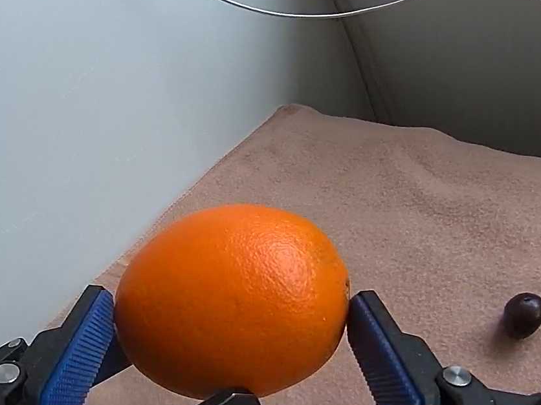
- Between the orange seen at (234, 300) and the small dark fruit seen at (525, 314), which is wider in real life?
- the orange
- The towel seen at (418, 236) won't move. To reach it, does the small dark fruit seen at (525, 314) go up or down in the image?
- up
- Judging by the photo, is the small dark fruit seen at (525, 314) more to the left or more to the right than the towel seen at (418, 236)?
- right
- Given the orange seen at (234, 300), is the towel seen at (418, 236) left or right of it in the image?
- right
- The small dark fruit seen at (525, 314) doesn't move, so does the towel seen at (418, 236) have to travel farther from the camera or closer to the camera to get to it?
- closer
